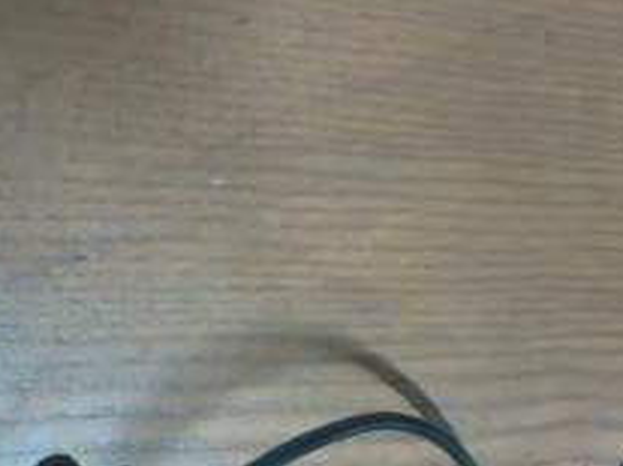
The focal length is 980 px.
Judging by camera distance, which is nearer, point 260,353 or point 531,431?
point 260,353

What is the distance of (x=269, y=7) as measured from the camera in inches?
9.97

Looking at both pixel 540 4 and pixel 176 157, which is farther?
pixel 540 4

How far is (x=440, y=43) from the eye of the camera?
0.911ft

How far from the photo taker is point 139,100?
238 millimetres

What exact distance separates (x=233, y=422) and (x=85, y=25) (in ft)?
0.342

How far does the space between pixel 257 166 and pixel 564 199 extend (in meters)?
0.103

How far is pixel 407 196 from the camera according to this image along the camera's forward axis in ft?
0.898

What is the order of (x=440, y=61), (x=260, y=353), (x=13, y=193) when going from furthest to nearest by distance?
(x=440, y=61), (x=260, y=353), (x=13, y=193)

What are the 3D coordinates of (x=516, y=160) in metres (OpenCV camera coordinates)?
(0.062, -0.022, 0.291)

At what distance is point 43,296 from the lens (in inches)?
9.02

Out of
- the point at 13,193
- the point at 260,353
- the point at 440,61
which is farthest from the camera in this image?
the point at 440,61

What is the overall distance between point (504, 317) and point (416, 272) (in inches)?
1.33

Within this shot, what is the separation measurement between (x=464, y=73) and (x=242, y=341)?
0.331 feet

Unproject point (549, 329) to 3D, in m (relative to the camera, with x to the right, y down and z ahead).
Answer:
(0.073, 0.029, 0.297)

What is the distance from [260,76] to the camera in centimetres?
25.2

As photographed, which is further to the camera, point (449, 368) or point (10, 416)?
point (449, 368)

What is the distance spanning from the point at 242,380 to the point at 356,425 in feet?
0.118

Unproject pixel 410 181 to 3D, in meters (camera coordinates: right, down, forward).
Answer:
(0.028, -0.015, 0.274)

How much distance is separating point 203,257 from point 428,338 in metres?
0.072

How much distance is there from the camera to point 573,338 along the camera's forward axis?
11.86 inches

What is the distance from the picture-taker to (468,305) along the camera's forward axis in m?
0.283

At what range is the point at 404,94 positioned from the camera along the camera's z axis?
0.273m
